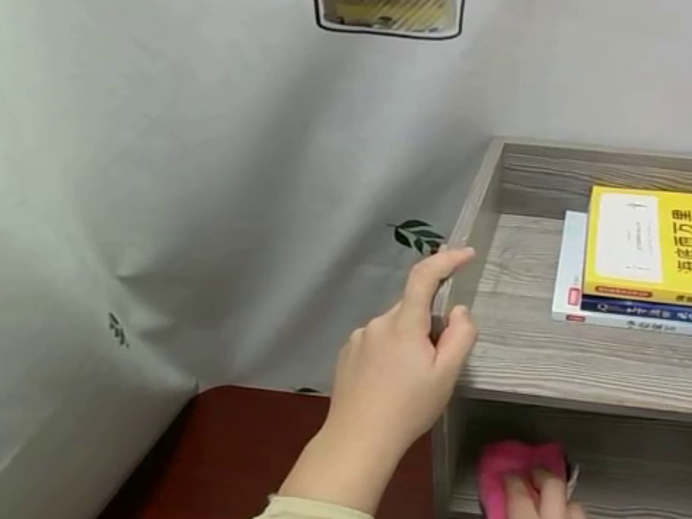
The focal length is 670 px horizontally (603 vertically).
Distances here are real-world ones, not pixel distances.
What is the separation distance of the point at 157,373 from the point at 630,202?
0.492 m

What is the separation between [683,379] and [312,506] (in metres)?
0.243

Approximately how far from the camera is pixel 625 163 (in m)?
0.530

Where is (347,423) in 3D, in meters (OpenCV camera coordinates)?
(0.000, 0.097, 0.368)

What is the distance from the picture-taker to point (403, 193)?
63.3 cm

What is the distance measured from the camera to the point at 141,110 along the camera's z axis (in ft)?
2.000

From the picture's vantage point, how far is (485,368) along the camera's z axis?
0.426m

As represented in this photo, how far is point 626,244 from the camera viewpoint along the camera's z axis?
48.5cm

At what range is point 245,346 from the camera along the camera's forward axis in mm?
834

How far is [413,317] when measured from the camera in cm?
37.8

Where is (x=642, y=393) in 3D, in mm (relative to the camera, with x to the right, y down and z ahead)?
(182, 92, 387)

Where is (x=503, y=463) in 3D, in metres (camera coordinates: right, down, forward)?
(0.114, 0.170, 0.486)

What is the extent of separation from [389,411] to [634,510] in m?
0.259

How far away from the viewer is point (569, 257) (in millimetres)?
509

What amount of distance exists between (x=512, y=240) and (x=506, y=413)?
0.167 metres

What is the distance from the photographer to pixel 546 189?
577 millimetres
